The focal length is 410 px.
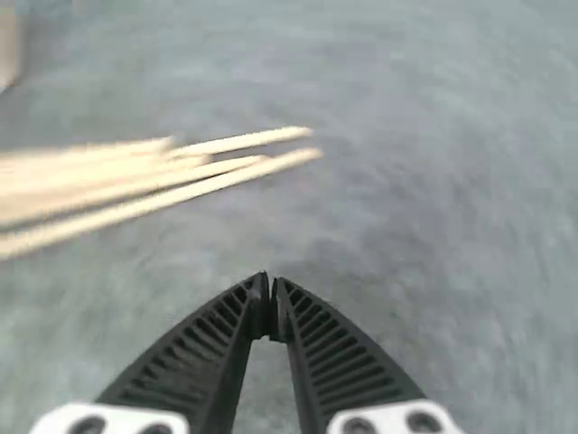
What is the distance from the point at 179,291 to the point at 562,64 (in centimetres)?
22.4

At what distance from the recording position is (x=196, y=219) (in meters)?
0.17

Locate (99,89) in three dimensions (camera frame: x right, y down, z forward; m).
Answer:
(-0.086, -0.058, 0.191)

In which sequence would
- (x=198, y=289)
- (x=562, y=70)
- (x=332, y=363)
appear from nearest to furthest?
1. (x=332, y=363)
2. (x=198, y=289)
3. (x=562, y=70)

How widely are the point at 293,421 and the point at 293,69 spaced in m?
0.16

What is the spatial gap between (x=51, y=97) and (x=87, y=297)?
96mm

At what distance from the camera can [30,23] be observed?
0.662 feet

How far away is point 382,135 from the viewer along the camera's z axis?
194 mm

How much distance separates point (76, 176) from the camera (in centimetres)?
17.5

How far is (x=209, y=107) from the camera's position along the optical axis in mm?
192

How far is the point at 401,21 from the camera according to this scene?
21.9 cm

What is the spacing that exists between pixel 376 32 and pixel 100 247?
0.17 metres

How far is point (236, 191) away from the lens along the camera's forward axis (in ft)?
0.59

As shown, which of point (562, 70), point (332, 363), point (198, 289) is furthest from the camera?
point (562, 70)

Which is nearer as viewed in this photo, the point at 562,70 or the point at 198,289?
the point at 198,289

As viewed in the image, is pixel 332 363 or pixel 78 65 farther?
pixel 78 65

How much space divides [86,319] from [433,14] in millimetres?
224

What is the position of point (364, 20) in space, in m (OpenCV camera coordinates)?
(0.042, -0.102, 0.217)

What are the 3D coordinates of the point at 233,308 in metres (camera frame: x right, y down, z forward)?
(-0.015, 0.027, 0.117)

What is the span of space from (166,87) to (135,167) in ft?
0.15

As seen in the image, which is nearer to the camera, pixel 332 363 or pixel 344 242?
pixel 332 363

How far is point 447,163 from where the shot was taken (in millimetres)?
191

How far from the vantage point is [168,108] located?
0.19 meters
